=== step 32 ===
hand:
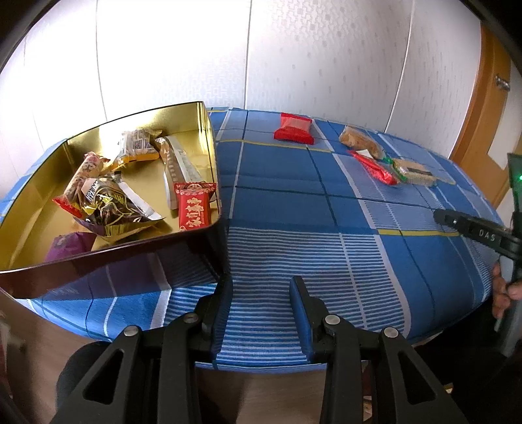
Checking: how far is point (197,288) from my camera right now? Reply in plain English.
Somewhere near 12.2 centimeters.
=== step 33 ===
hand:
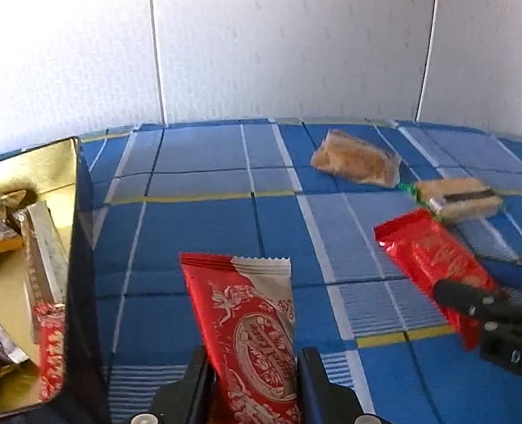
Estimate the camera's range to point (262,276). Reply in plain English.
About 13.3 centimeters.
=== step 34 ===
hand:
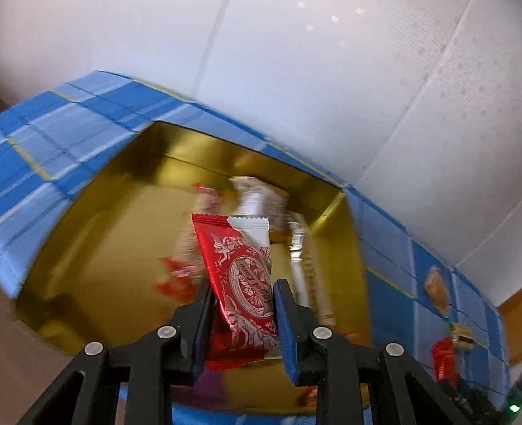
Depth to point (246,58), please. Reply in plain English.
I'd estimate 39.6 centimeters.
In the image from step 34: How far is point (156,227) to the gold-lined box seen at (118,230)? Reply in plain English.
I get 4.0 centimeters.
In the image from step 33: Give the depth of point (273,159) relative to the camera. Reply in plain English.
It's 35.6 centimeters away.
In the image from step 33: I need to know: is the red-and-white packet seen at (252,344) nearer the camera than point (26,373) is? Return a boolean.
true
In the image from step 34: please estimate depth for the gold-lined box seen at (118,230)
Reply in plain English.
It's roughly 21.1 centimeters from the lens.
